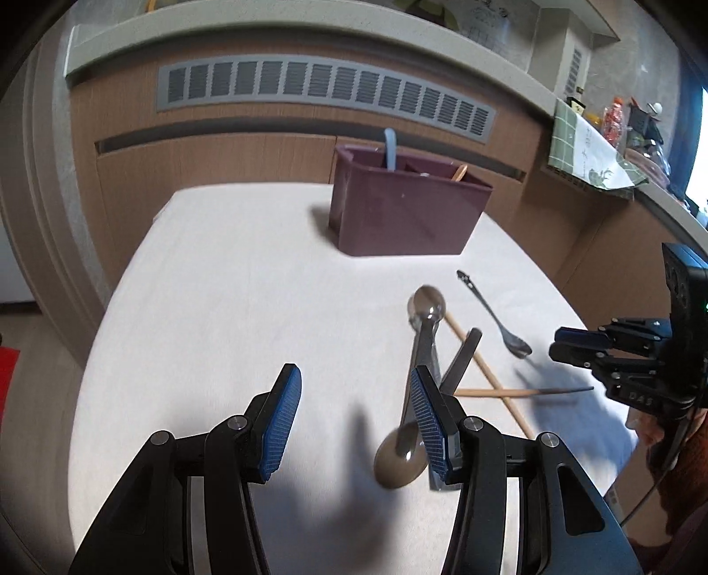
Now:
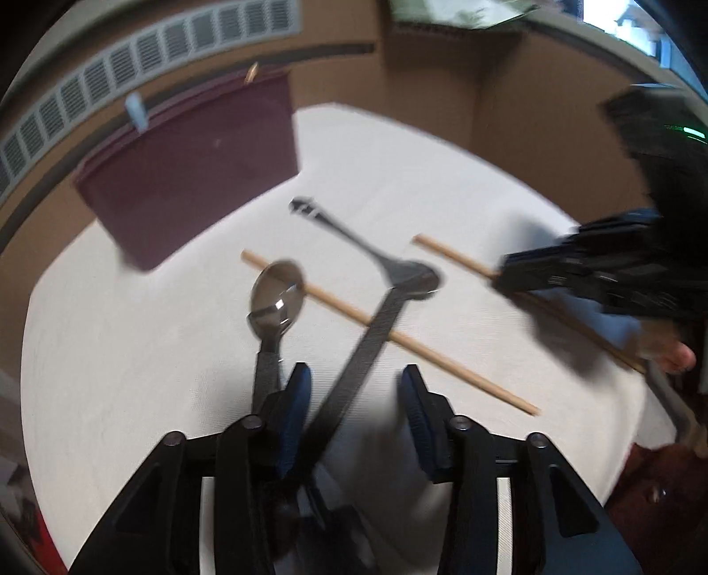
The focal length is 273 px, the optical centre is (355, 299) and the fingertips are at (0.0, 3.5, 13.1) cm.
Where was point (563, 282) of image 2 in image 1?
[589, 366]
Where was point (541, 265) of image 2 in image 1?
[581, 351]
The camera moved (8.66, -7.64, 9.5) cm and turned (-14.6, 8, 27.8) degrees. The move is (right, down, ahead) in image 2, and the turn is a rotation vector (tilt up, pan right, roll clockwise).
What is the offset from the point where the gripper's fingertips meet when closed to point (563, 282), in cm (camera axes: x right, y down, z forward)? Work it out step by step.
Match in image 1: (589, 366)
Lens distortion: too large to triangulate
Depth by eye ≈ 11.6 cm
Right of the camera ≈ 11.3 cm
Down from the camera ≈ -0.9 cm
Offset = (right, down, depth) − fingertips = (11.3, -0.9, 11.6) − (0.0, 3.5, 13.1) = (11.3, -4.4, -1.5) cm
Is that point where the fingertips would close? no
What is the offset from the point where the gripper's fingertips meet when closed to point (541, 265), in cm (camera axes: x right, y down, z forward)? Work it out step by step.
Match in image 1: (581, 351)
Lens distortion: too large to triangulate
Depth by eye ≈ 12.6 cm
Right of the camera ≈ 10.5 cm
Down from the camera ≈ -1.9 cm
Offset = (right, down, depth) − fingertips = (10.5, -1.9, 12.6) − (0.0, 3.5, 13.1) = (10.5, -5.4, -0.5) cm
Is that point where the fingertips would close? no
